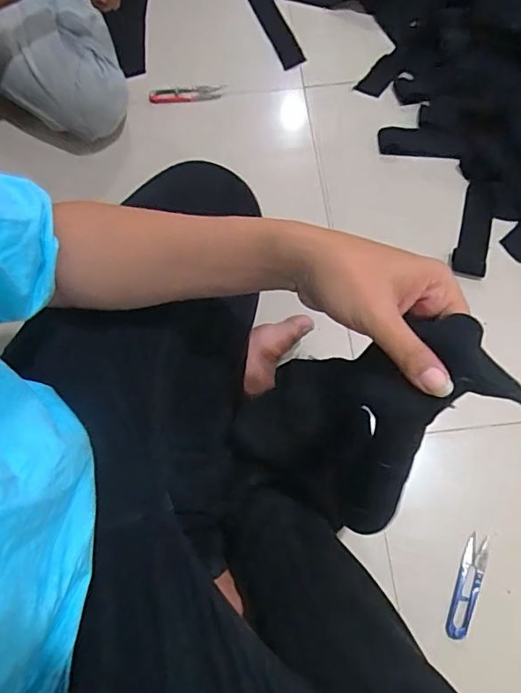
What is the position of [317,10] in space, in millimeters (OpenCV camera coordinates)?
(100, -590, 893)

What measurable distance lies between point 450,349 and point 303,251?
0.398ft

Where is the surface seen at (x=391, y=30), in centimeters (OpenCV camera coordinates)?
(22.3, -53.7, 86.6)

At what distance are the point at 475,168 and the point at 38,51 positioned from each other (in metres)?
0.674

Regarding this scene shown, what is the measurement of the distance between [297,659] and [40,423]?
0.273 meters

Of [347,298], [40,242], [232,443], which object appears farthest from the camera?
[232,443]

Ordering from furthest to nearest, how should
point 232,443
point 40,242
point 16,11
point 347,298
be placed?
point 16,11, point 232,443, point 40,242, point 347,298

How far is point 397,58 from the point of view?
86.2 centimetres

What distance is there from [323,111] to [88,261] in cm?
57.5

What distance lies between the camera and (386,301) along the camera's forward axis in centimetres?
33.4

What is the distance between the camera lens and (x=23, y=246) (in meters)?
0.377

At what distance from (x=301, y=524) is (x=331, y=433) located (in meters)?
0.114

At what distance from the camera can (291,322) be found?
60.6 cm

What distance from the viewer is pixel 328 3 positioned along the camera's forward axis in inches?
35.79

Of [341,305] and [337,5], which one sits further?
[337,5]

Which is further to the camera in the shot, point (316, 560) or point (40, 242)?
point (316, 560)

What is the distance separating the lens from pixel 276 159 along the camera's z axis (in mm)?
817

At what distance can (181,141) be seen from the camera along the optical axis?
836mm

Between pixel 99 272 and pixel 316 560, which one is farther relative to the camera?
pixel 316 560

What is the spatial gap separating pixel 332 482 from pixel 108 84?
620 mm

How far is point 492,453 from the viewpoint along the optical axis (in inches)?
25.65

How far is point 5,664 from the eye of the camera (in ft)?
1.013

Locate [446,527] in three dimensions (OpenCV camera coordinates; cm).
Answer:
(23.3, 22.6, 62.6)
